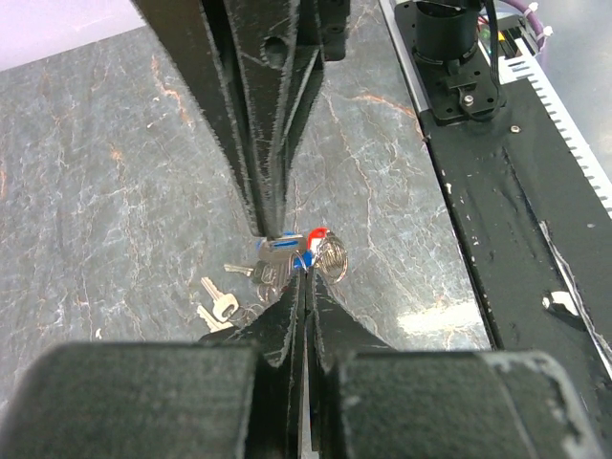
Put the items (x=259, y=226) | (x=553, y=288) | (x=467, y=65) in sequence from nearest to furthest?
(x=259, y=226) → (x=553, y=288) → (x=467, y=65)

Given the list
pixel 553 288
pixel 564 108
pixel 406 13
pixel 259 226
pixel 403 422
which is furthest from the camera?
pixel 406 13

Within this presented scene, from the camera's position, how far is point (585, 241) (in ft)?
0.966

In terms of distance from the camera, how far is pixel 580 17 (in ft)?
1.310

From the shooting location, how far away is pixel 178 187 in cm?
42.5

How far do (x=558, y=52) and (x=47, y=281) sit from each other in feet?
1.967

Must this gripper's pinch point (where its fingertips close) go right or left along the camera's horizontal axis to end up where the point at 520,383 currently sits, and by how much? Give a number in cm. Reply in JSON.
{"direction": "right", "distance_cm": 1.9}

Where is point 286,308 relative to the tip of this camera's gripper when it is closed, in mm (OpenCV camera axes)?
(-5, 3, -47)

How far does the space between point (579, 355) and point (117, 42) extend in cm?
71.9

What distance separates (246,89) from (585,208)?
1.021 feet

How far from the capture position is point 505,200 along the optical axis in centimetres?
32.8

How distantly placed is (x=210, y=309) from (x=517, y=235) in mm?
277

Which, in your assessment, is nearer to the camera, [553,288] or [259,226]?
[259,226]

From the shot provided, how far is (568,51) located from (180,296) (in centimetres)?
46.6

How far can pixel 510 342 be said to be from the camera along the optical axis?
0.278 metres

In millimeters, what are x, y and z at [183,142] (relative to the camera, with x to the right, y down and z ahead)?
(-156, -107, 456)

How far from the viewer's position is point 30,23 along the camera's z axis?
61.9 cm

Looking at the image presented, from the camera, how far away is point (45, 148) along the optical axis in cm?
51.5

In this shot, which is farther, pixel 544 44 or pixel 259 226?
pixel 544 44

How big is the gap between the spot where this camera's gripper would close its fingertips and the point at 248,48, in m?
0.084

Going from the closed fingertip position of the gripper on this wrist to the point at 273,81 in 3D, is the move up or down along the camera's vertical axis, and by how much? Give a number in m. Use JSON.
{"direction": "up", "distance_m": 0.064}

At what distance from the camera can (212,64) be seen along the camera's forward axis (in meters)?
0.112

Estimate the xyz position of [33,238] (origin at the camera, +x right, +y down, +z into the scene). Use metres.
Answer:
(-0.331, 0.009, 0.443)

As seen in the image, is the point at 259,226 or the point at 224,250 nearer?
the point at 259,226

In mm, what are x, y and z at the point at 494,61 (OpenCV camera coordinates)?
(179, -165, 361)

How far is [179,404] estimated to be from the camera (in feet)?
0.099

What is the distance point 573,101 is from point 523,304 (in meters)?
0.213
